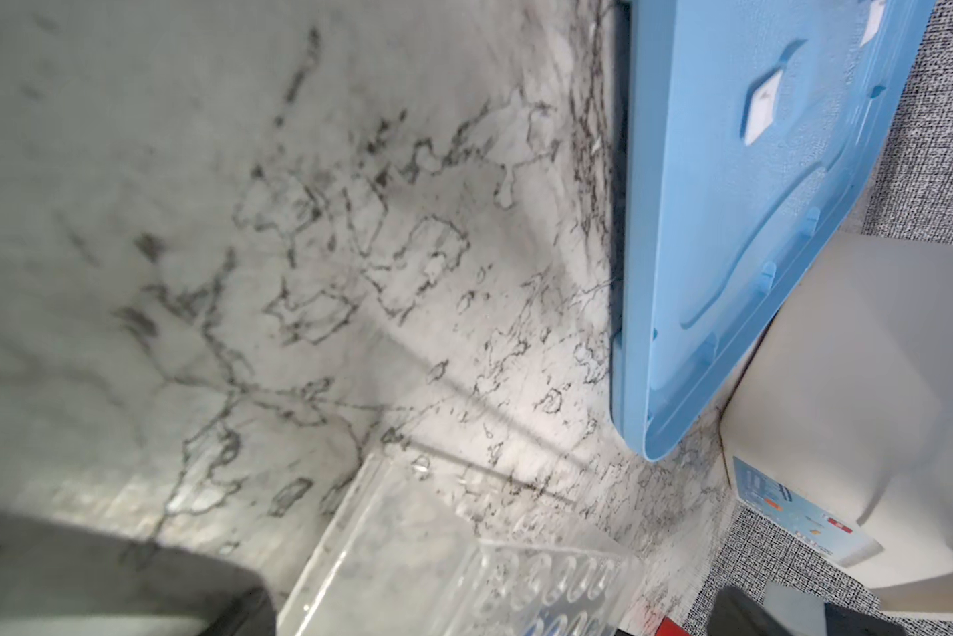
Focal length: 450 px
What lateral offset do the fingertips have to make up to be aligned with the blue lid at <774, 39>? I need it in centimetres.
right: 10.6cm

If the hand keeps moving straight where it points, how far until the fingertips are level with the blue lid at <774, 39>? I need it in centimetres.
13.2cm

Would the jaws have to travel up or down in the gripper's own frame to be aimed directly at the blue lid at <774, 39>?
up

